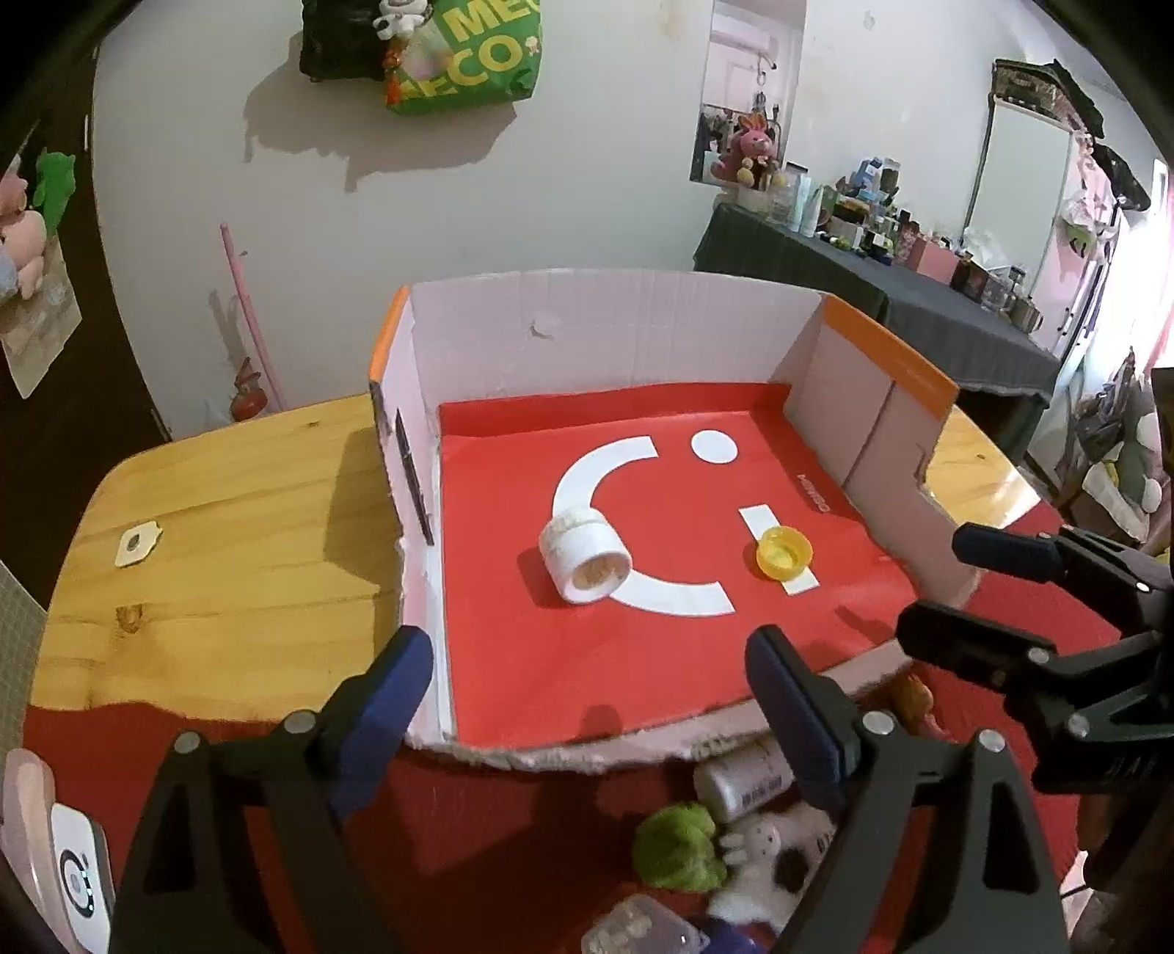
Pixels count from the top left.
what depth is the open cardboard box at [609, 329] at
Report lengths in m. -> 0.271 m
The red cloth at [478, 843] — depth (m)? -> 0.139 m
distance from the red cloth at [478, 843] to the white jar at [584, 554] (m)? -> 0.134 m
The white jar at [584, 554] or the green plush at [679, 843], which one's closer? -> the green plush
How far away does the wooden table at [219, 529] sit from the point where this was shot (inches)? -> 9.5 in
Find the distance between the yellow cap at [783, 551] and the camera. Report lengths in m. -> 0.240 m
